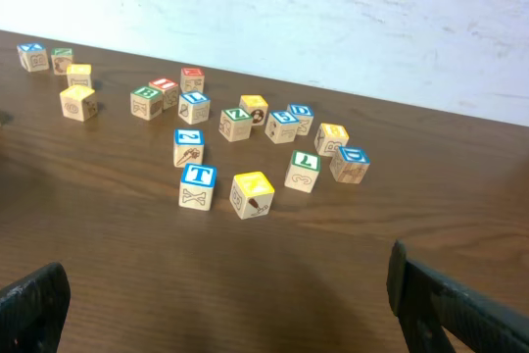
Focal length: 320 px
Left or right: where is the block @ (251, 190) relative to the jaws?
Hmm, right.
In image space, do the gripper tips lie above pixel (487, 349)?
Yes.
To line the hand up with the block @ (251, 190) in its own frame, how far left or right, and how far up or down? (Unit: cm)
It's 2.2 centimetres to the right and 6.0 centimetres down in the gripper's frame.
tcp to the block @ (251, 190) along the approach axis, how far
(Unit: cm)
18.1 centimetres in the pointing direction.
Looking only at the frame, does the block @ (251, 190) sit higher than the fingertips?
Yes.
